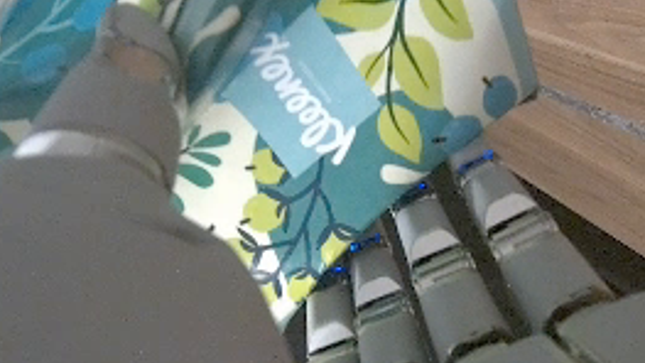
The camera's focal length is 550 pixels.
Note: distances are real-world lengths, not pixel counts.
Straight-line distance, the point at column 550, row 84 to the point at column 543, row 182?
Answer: 10.3 in.
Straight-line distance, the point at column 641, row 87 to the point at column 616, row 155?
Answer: 4.9 in.
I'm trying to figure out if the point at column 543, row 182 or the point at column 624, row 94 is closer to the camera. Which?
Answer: The point at column 624, row 94.
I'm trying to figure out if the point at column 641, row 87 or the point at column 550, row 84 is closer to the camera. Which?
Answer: The point at column 641, row 87.
